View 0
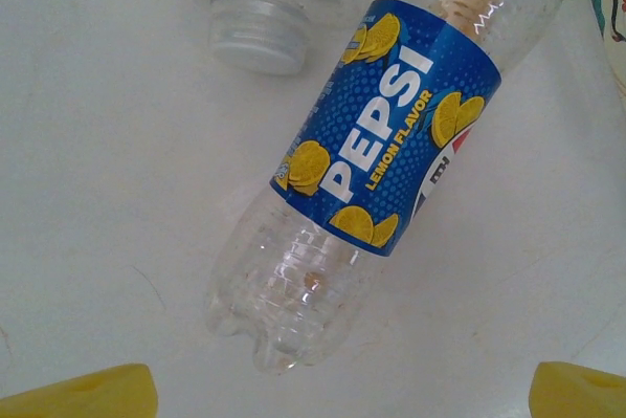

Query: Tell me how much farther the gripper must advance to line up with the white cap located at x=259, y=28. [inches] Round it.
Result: approx. 4 inches
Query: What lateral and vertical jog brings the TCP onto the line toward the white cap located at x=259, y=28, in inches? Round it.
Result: 1 inch to the left, then 3 inches up
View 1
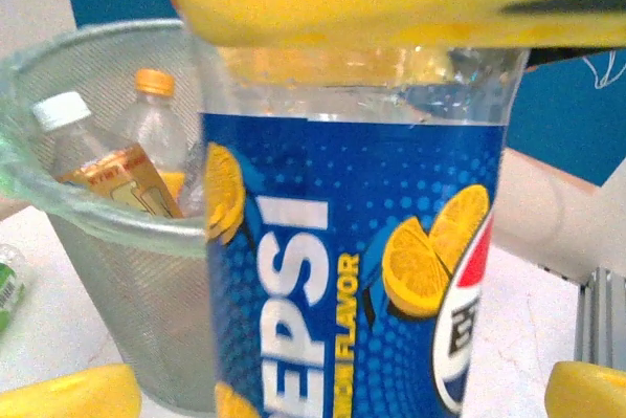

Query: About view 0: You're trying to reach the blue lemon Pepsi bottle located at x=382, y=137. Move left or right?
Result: right
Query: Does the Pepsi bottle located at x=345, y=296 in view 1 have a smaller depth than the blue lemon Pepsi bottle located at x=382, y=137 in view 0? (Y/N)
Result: Y
